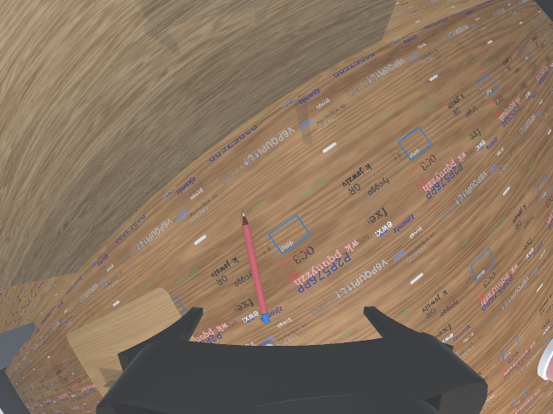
Query: Shift the hand to face the surface at (480, 113): how much over and up or down, in inches?
Result: 9.7 inches right / 6.9 inches up
Query: What lateral and vertical jog brings the TCP onto the line toward the surface at (264, 158), in inches?
Result: 0.5 inches left / 4.2 inches up
Query: What is the remaining forward travel for the fingers to reach the surface at (480, 113), in inches?
Result: 3.1 inches
Query: With a tolerance of 2 inches, is the gripper pointed at the pen?
Result: yes
Query: If the gripper were to line up with the surface at (65, 335), would it shift left or right?
Result: left
